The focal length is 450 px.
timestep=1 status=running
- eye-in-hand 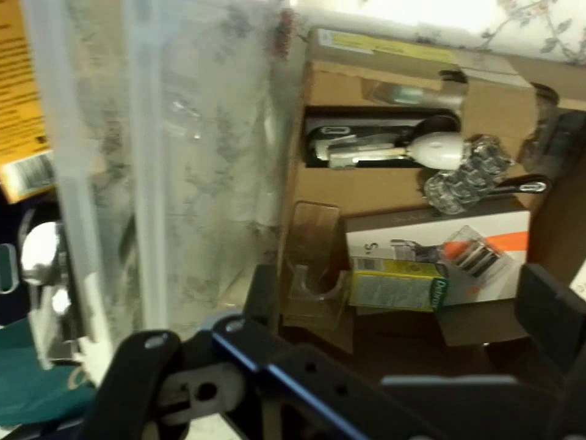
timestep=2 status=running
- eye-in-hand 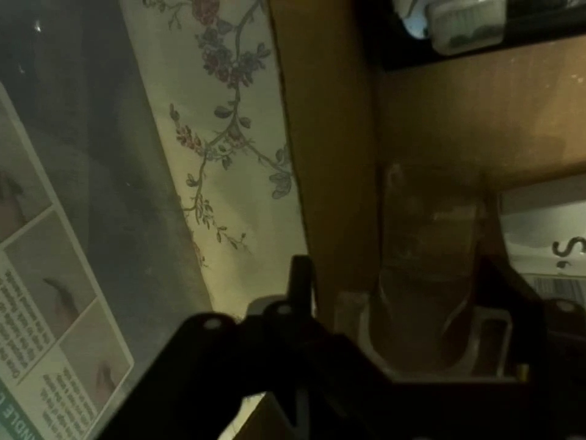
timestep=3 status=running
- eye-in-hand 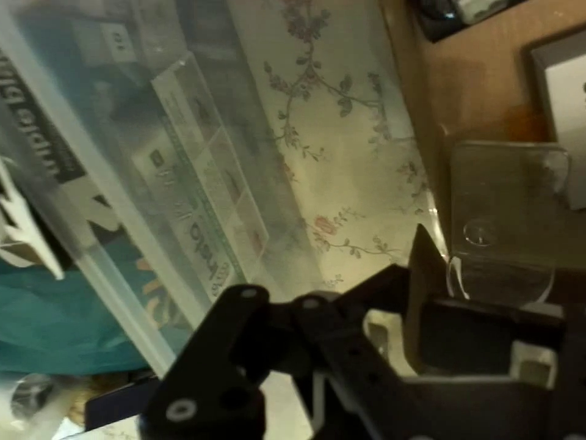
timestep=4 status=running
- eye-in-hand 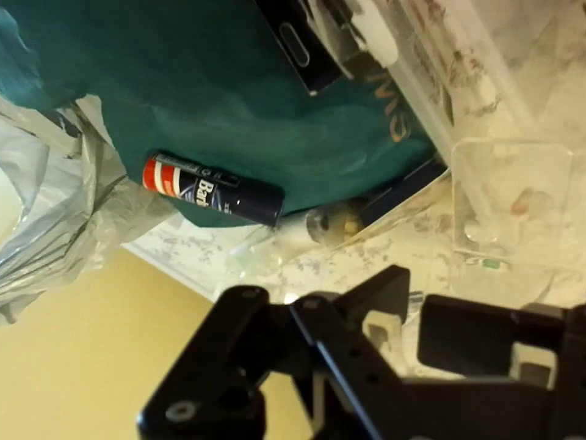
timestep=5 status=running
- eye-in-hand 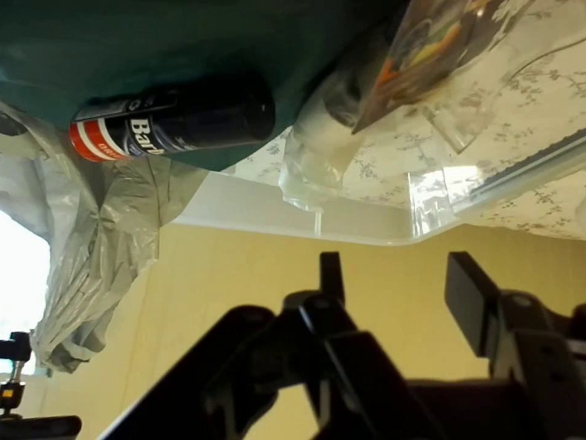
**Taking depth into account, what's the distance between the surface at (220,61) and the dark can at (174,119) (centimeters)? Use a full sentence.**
Going straight from the surface at (220,61) to the dark can at (174,119) covers 4.1 centimetres.

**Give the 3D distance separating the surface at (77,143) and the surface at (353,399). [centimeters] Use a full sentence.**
The distance from the surface at (77,143) to the surface at (353,399) is 25.4 centimetres.

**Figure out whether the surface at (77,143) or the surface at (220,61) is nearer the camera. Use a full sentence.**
Of the surface at (220,61) and the surface at (77,143), the camera is closer to the surface at (220,61).

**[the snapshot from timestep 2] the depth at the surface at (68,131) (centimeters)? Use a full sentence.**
The distance between the lens and the surface at (68,131) is 20.4 centimetres.

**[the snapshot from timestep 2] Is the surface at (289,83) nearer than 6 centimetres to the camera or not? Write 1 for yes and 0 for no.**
0

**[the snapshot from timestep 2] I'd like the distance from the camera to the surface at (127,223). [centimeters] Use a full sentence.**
Looking through the camera, the surface at (127,223) is about 24.5 centimetres away.

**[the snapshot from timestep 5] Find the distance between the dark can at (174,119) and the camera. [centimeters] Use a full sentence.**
The range from the camera to the dark can at (174,119) is 24.5 centimetres.

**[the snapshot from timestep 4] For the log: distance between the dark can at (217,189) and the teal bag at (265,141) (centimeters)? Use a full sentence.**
Measured point to point, the dark can at (217,189) and the teal bag at (265,141) are 7.3 centimetres apart.

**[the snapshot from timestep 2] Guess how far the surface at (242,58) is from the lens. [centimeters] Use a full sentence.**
The surface at (242,58) appears at a camera distance of 22.0 centimetres.

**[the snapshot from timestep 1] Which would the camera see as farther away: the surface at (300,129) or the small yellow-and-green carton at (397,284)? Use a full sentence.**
Of the surface at (300,129) and the small yellow-and-green carton at (397,284), the one farther from the camera is the small yellow-and-green carton at (397,284).

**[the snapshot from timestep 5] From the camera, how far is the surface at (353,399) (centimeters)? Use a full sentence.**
The camera sees the surface at (353,399) at a depth of 8.3 centimetres.

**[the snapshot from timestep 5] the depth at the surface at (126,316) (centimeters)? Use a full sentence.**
From where the picture was taken, the surface at (126,316) is about 94.3 centimetres away.

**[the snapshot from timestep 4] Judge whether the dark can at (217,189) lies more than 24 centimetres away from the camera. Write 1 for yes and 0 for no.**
1

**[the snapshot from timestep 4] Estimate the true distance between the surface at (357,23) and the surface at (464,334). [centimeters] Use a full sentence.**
From the surface at (357,23) to the surface at (464,334) it is 17.7 centimetres.

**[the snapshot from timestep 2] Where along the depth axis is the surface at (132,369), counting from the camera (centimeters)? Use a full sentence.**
The distance between the lens and the surface at (132,369) is 25.1 centimetres.

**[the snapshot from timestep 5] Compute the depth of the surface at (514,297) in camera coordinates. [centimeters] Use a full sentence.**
The distance from the camera to the surface at (514,297) is 12.5 centimetres.

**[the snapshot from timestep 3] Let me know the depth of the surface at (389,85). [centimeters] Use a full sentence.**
Judging by eye, the surface at (389,85) is 35.2 centimetres from the camera.

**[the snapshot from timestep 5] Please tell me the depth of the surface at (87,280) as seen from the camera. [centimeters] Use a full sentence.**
Measured from the camera, the surface at (87,280) is 36.5 centimetres away.

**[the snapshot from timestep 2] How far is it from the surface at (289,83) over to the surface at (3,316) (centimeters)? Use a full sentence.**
The surface at (3,316) lies at a distance from the surface at (289,83) of about 13.9 centimetres.

